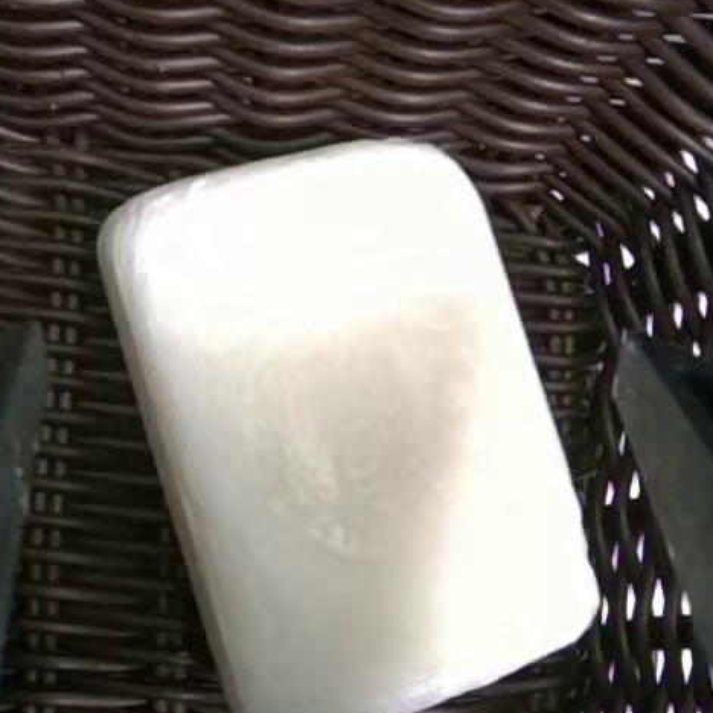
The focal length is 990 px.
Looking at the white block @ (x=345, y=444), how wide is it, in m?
About 0.064 meters, judging by the image.

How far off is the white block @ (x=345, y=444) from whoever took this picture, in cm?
It's about 15.6 centimeters away.

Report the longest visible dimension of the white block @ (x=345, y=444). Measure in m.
My estimate is 0.091 meters.

